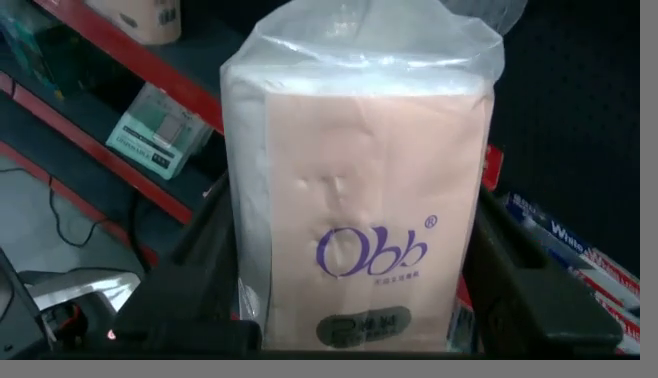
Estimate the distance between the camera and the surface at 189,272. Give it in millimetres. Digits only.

76

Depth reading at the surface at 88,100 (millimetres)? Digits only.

843

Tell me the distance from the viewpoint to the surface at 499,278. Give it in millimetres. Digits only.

82

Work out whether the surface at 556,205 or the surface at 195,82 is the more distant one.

surface at 556,205

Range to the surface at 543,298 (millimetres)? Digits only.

71

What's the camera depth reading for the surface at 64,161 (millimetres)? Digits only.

1098

